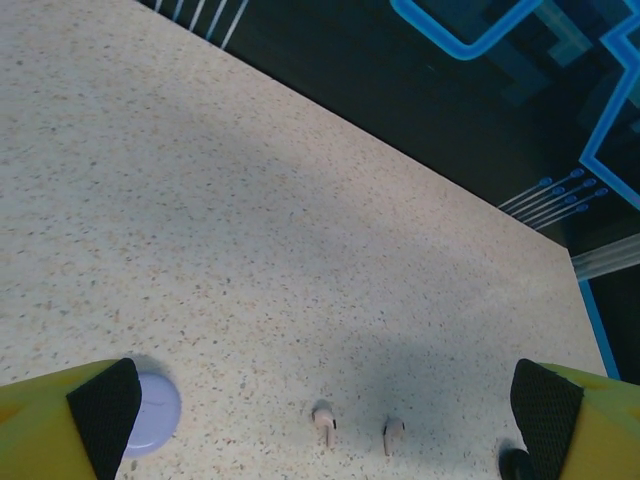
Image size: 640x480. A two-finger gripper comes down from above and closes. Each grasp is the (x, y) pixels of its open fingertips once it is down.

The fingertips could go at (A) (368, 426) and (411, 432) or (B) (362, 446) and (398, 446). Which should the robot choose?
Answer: A

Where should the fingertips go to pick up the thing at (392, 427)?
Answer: [[369, 423], [410, 433]]

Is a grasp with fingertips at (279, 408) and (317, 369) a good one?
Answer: No

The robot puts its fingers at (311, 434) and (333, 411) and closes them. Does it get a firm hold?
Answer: Yes

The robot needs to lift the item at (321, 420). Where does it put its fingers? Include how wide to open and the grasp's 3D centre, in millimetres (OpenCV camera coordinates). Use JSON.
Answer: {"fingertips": [[303, 439], [339, 404]], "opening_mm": 45, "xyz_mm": [2, 149, 317]}

